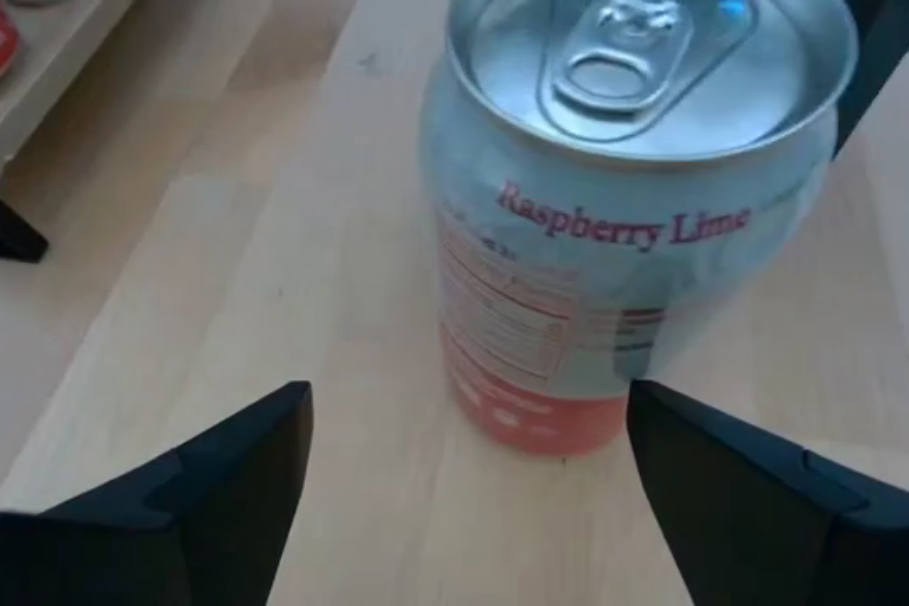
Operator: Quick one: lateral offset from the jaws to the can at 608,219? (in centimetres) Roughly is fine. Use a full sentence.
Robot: Seen from the wrist camera, the can at 608,219 is offset from the fingertips by 2 cm to the right.
